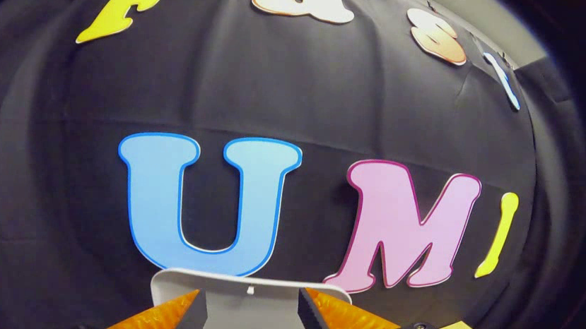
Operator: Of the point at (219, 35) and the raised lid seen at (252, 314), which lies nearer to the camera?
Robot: The raised lid seen at (252, 314).
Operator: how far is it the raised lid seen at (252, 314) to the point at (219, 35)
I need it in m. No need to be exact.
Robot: 0.53 m.
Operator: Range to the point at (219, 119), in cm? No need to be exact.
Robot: 38 cm.
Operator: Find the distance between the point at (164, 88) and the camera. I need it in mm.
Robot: 362 mm.
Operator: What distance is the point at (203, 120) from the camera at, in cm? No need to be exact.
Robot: 37 cm.
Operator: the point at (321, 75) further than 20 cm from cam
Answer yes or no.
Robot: Yes.
